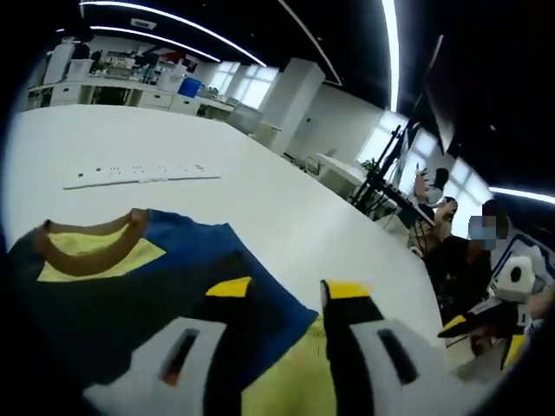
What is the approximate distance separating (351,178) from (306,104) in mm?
3290

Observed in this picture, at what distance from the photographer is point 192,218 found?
0.680 feet

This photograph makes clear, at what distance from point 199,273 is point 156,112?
0.749 meters

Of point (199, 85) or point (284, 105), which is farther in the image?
point (284, 105)

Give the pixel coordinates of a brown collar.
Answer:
(86, 248)

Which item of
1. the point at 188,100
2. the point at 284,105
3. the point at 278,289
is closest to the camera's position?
the point at 278,289

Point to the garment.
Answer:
(130, 277)

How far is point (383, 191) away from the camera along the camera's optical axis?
28.49 inches

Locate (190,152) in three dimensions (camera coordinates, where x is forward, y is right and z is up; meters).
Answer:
(0.369, -0.220, 0.118)

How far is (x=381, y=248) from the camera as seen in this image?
428 mm

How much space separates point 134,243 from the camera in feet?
0.403

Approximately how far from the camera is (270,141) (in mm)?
3804

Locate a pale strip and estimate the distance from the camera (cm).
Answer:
(143, 176), 21.5 cm

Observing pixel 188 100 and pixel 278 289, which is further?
pixel 188 100

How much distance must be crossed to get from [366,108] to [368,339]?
544.4cm

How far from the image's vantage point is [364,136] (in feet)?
14.284

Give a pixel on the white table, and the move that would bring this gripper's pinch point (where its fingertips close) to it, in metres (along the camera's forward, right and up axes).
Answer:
(286, 216), offset (0.213, 0.004, 0.028)

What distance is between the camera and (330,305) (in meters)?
0.068

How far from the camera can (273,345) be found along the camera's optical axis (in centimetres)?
11.4

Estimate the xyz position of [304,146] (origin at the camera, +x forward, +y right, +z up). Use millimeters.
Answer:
(5072, 551, 1673)

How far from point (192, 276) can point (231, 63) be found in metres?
7.582
